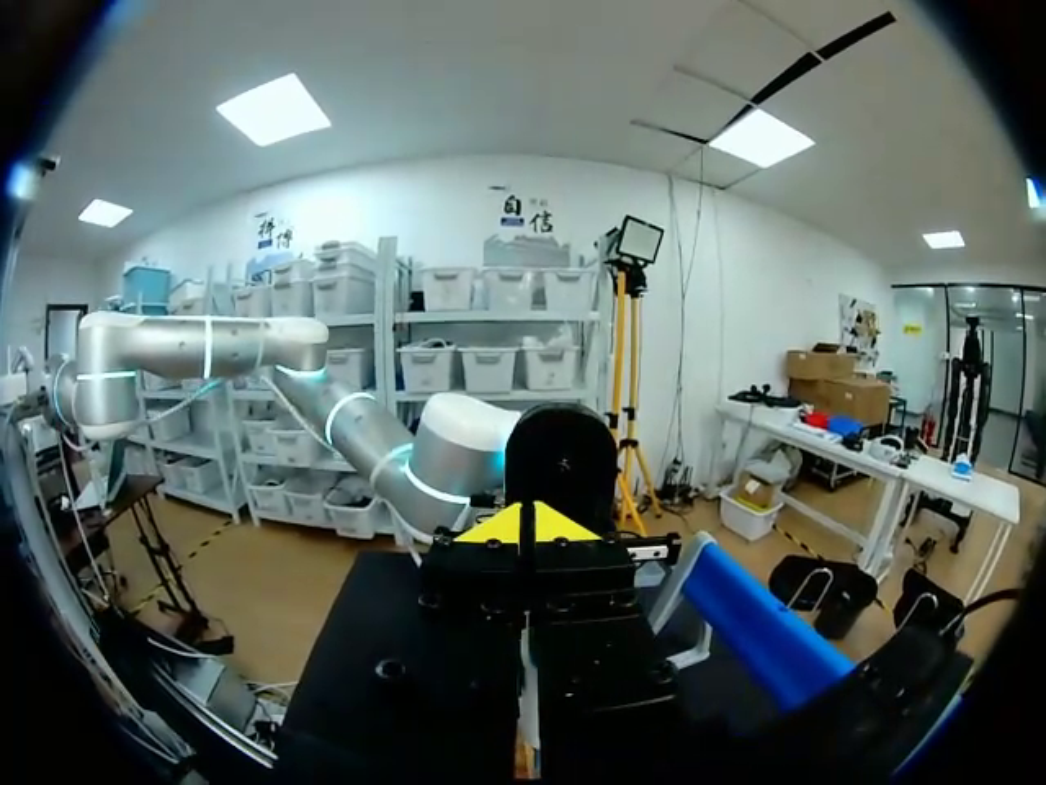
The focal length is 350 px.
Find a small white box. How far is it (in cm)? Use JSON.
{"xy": [487, 367], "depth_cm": 170.9}
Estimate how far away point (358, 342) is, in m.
2.100
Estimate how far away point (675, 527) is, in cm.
207.1
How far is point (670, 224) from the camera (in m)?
2.348
